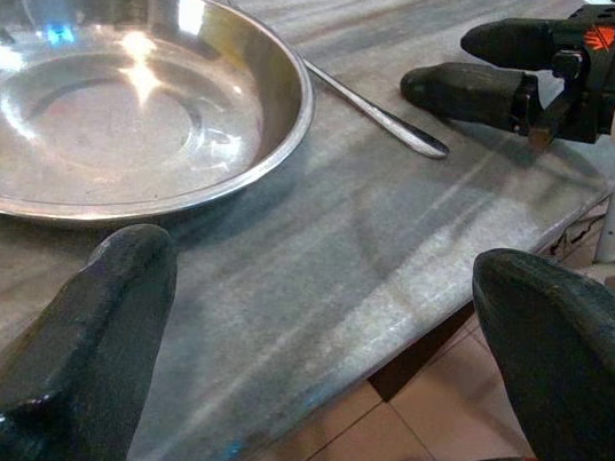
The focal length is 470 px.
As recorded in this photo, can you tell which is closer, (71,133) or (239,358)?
(239,358)

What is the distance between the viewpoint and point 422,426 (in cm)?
87.1

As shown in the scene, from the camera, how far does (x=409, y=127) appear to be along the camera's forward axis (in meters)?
0.235

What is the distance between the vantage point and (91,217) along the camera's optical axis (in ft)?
0.426

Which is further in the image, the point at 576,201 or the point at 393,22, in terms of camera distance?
the point at 393,22

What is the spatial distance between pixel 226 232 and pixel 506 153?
6.06 inches

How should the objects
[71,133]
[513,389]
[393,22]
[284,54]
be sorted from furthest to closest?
1. [393,22]
2. [284,54]
3. [71,133]
4. [513,389]

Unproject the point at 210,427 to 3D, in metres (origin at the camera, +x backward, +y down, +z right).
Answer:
(-0.126, 0.053, -0.026)

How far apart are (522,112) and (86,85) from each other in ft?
0.654

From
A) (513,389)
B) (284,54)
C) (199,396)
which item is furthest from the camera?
(284,54)

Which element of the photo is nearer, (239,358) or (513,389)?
(513,389)

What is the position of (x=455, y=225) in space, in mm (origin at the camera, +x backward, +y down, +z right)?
(-199, -2, 62)

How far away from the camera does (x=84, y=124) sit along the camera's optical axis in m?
0.188

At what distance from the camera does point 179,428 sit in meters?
0.124

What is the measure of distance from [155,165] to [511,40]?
219 mm

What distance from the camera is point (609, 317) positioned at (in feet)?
0.226

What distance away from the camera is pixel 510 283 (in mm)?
87

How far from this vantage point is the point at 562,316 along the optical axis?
0.237 ft

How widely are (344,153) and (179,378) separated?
0.123 metres

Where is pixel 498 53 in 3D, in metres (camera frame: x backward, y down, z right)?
(-0.286, -0.108, 0.116)

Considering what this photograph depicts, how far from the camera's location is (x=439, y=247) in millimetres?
189

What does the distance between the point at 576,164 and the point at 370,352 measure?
0.559 ft

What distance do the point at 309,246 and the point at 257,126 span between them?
6.3 centimetres
